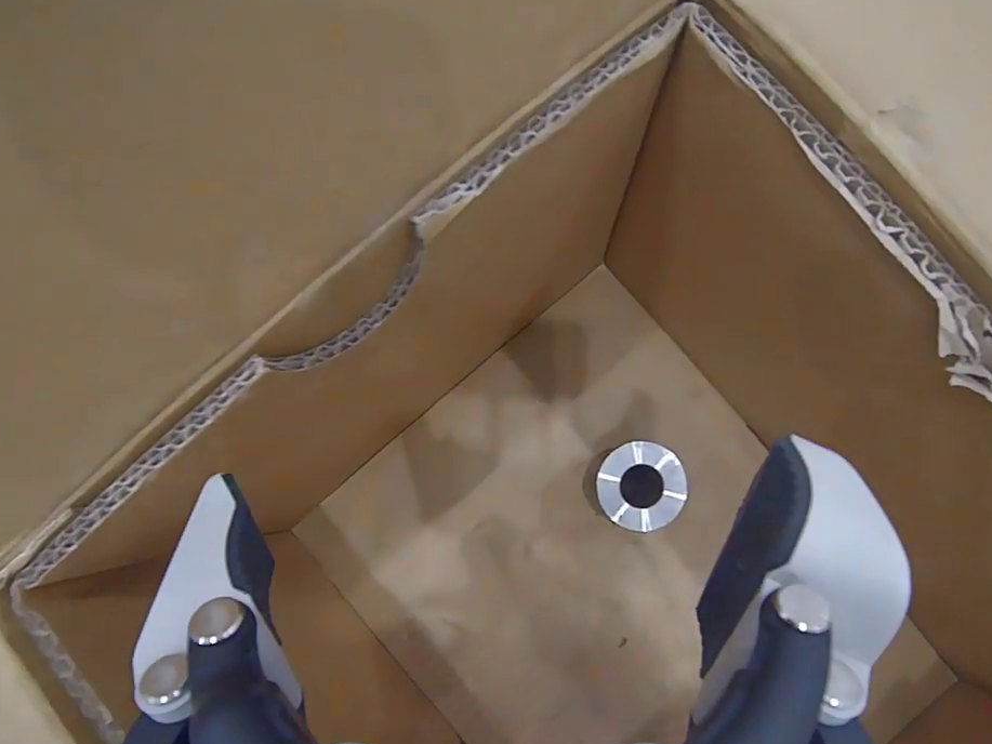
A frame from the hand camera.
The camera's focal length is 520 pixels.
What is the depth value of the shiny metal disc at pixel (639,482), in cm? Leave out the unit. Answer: 21.9
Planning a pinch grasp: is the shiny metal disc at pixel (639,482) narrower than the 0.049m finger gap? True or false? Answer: true
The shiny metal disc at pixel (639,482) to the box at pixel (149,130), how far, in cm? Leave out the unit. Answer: 19.2
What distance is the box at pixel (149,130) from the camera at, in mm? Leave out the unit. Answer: 84
